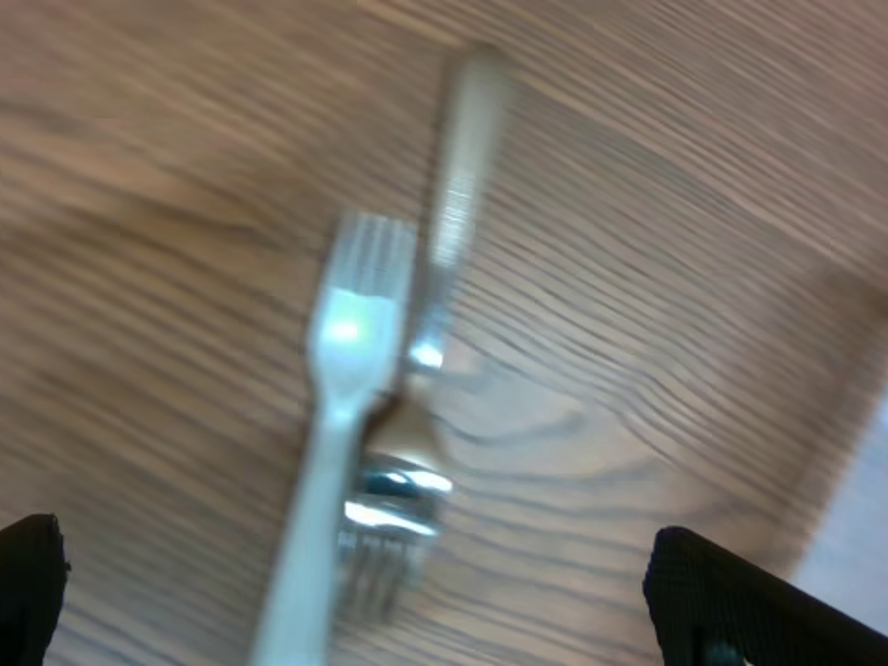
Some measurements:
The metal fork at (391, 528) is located 9.8 cm from the end effector's fingertips.
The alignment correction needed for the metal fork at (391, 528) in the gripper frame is 1.1 cm right and 6.6 cm down.
